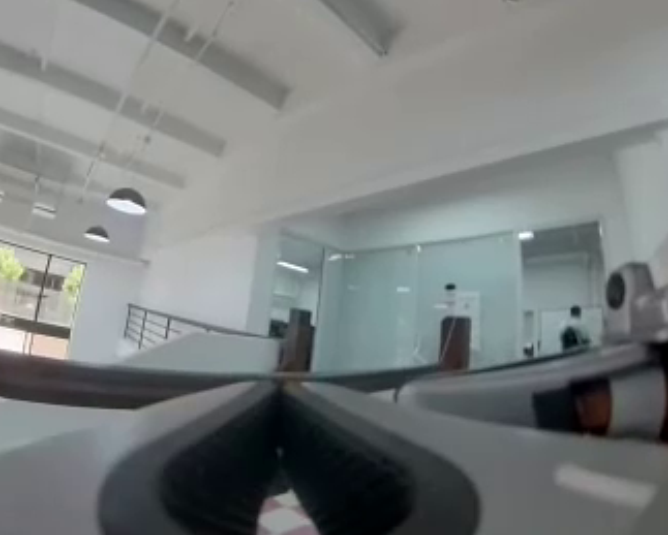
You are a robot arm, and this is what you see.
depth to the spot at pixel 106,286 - 4.50 m
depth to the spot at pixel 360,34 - 2.20 m
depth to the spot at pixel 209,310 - 3.87 m
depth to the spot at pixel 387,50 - 2.44 m
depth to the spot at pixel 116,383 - 0.46 m
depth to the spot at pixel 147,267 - 5.22 m
